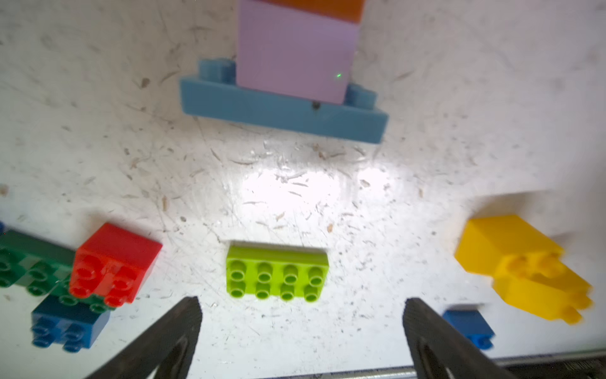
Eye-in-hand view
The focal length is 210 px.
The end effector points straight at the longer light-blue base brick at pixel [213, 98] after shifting 2.6 centimeters left and 8.3 centimeters up.
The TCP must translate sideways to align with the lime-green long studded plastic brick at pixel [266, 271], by 2.1 centimeters left.
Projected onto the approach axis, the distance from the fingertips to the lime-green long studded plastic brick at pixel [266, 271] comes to 2.9 centimeters.
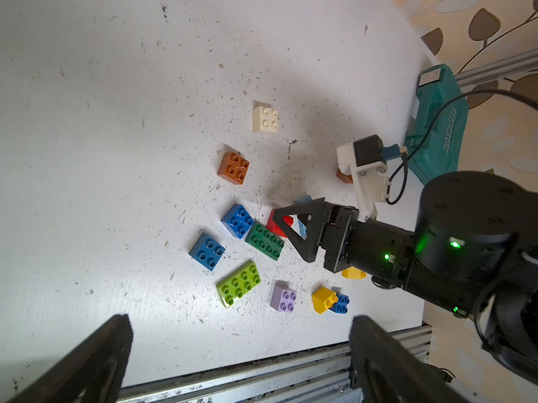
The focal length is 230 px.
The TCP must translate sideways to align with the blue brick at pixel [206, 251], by 4.3 centimeters left.
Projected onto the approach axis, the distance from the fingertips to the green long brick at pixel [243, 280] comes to 17.4 centimeters.
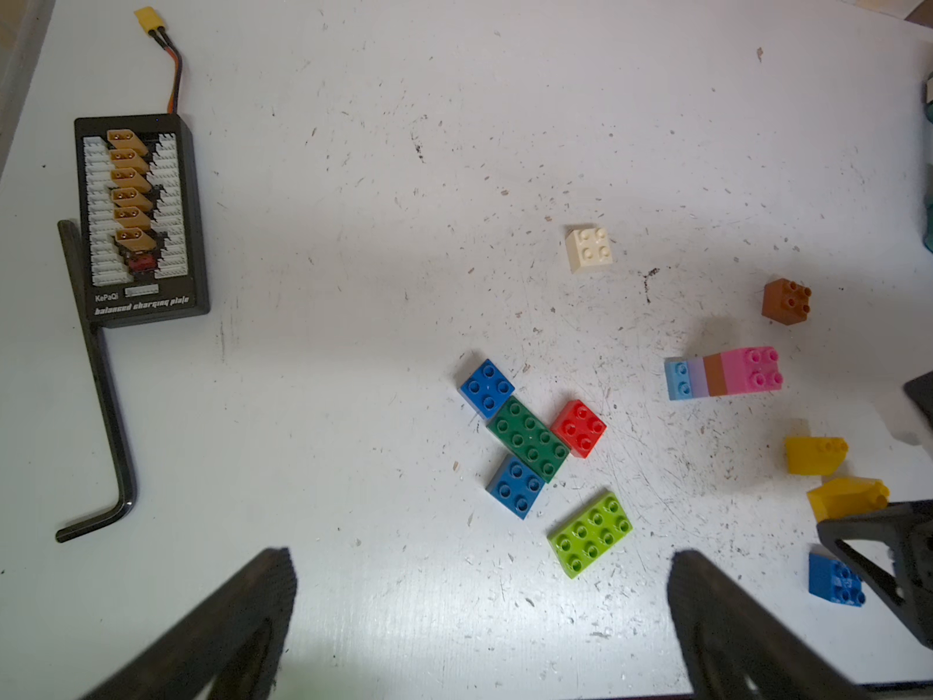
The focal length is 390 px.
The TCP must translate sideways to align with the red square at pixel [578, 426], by 7.7 centimeters right.
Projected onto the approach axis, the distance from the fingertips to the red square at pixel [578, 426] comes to 18.6 centimeters.
